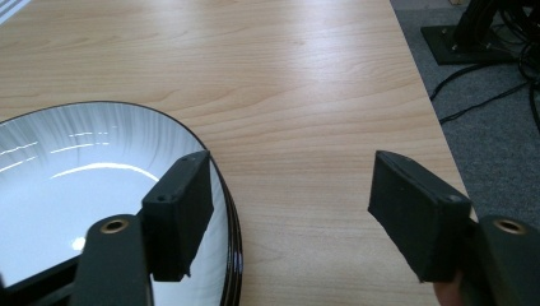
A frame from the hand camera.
Verify: the point at (156,175) has smaller depth from the camera than the point at (473,46). Reply YES or NO.
YES
Depth of the point at (259,160) from the viewer? Give it in inches. Leave out the unit.
7.2
Depth of the point at (94,129) from the viewer? Give it in inches. Leave out the unit.
6.8
Please estimate how far the point at (57,250) lies from the point at (347,38). Give it in inches. Leave out the unit.
10.6
In terms of distance from the camera, does the point at (347,38) exceed the point at (57,250)? Reply YES or NO.
YES
How long would a straight line from the point at (243,287) to the point at (156,175) be? Give it in inches. Leave out the unit.
3.3
So is the point at (243,287) further from the camera than 10 in, would you say? Reply YES or NO.
NO
